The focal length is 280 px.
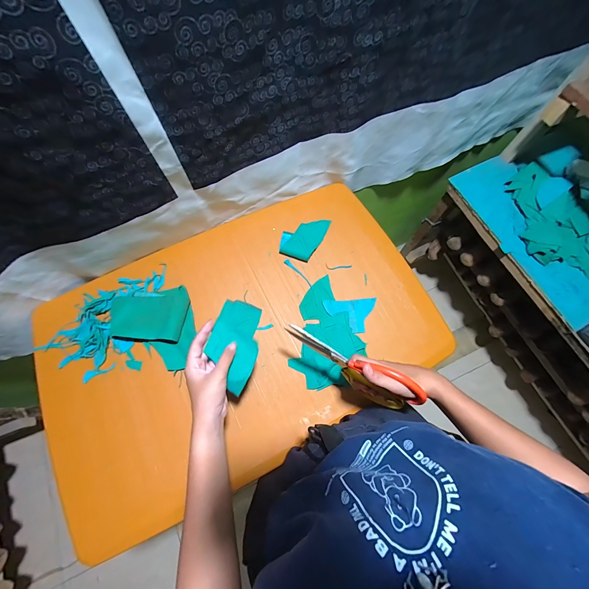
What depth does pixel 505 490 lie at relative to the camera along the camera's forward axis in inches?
7.28

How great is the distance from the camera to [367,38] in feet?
1.272

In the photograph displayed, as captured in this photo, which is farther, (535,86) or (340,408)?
(535,86)

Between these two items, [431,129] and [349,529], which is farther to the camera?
[431,129]

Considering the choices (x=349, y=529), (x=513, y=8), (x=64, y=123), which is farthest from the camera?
(x=513, y=8)

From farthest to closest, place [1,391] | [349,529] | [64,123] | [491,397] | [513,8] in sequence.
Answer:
[491,397] → [1,391] → [513,8] → [64,123] → [349,529]

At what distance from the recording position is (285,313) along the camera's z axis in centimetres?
56.4

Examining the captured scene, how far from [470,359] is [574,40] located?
3.548 feet

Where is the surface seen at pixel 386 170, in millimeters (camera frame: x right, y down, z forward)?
(236, -318, 713)

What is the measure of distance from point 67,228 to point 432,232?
1075 mm

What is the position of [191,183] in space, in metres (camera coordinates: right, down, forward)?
(-0.179, -0.191, 0.479)

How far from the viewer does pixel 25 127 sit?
0.942ft

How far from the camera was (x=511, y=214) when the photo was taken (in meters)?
0.746

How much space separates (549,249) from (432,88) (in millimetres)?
500

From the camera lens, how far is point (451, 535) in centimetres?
17.5

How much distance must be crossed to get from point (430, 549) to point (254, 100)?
518 mm

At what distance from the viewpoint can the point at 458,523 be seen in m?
0.177

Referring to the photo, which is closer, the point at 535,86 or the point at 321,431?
the point at 321,431

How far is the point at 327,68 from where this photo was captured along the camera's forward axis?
40.9 cm

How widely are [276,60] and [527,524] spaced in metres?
0.520

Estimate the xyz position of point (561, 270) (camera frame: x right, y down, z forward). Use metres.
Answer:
(0.689, -0.063, 0.714)

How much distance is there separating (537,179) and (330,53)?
66.9cm

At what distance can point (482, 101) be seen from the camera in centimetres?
61.2
